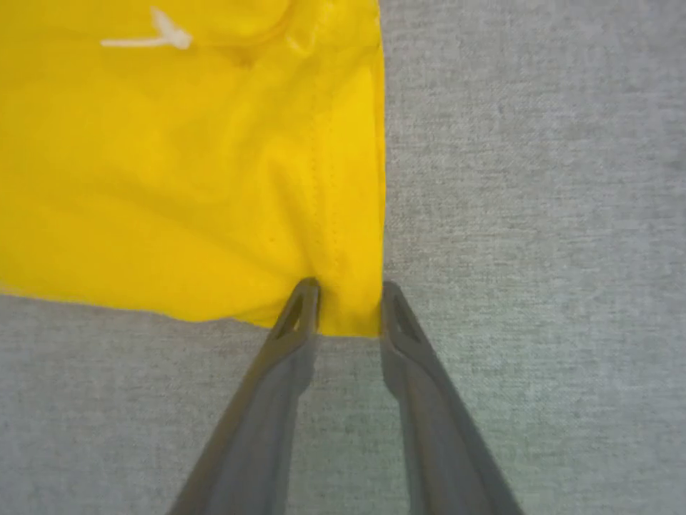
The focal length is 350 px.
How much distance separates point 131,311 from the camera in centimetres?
10.6

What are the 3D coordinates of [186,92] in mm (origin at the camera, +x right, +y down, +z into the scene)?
(-44, -47, 98)

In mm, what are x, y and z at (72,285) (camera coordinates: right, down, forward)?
(-81, 8, 103)

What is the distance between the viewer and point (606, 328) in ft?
0.318

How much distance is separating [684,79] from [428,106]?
72 millimetres

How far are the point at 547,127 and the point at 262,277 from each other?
0.294ft

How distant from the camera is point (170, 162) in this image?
96 millimetres

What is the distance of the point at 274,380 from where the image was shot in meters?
0.067

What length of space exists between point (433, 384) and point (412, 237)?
0.146ft

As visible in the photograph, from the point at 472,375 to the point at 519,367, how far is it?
0.013 meters

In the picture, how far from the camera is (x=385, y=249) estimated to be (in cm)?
10.0

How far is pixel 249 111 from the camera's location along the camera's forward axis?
0.312 feet

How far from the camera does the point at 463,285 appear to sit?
0.099 m

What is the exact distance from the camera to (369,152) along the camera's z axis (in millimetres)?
95

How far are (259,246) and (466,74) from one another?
3.00 inches

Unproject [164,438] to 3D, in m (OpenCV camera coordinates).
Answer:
(-0.054, 0.055, 0.105)

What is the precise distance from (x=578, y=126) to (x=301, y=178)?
0.255 feet

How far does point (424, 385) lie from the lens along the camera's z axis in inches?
2.62
